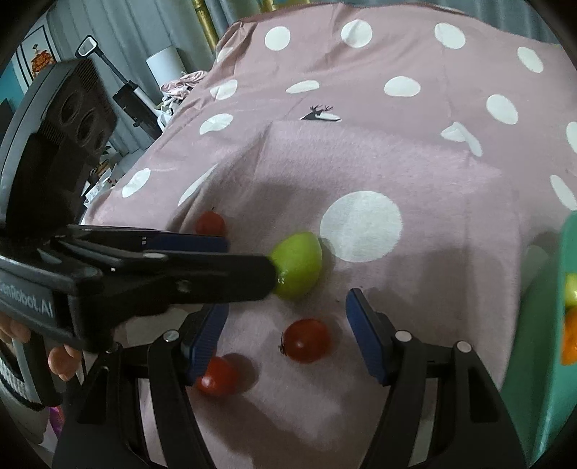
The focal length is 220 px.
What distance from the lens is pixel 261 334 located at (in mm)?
143

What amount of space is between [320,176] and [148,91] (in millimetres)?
1566

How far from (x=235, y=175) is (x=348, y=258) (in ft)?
0.473

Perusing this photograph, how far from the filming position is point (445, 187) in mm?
159

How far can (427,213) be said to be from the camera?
0.158 m

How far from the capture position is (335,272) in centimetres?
15.8

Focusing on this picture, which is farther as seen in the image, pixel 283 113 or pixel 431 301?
pixel 283 113

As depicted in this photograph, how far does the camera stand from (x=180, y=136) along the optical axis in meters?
0.374

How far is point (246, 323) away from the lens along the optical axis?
15.0 cm

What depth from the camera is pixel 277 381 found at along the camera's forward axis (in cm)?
12.0

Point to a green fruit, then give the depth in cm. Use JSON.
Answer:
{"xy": [299, 267], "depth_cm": 13.6}

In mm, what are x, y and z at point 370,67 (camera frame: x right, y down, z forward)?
(160, -334, 325)

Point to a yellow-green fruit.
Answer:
(571,288)

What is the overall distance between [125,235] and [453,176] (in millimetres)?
261

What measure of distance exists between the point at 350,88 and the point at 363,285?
367mm

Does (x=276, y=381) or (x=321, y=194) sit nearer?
(x=276, y=381)

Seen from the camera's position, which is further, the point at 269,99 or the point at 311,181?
the point at 269,99

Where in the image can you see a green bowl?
[537,360]

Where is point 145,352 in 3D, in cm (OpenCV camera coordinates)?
(-5.7, 4.6, 6.4)

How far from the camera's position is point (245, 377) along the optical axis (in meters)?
0.126
